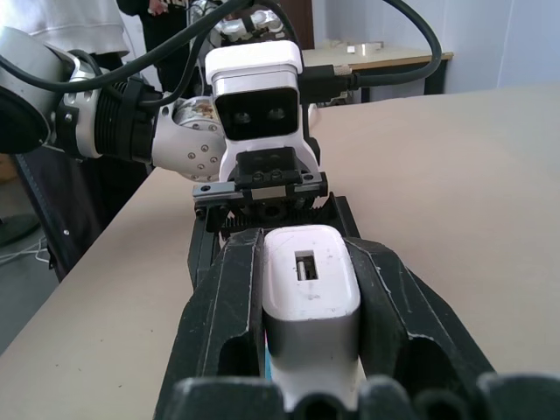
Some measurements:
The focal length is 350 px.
Prompt: Now determine: the spot at pixel (305, 376) or the spot at pixel (13, 118), which is farther from the camera?
(A) the spot at pixel (13, 118)
(B) the spot at pixel (305, 376)
Response: A

Prompt: Compare the depth of the spot at pixel (240, 50) and the spot at pixel (213, 129). Which is farther?
(A) the spot at pixel (213, 129)
(B) the spot at pixel (240, 50)
Response: A

Prompt: How far is the spot at pixel (13, 118) away from the spot at pixel (213, 129)?
(A) 127 mm
(B) 261 mm
(C) 182 mm
Response: A

Prompt: If I drew a straight line from the spot at pixel (240, 50) to the spot at pixel (545, 372), how long would it be?
(A) 449 mm
(B) 207 mm
Response: B

Prompt: Give me the range from the camera to the spot at pixel (545, 372).
(A) 71 mm
(B) 105 mm
(C) 156 mm
Response: C

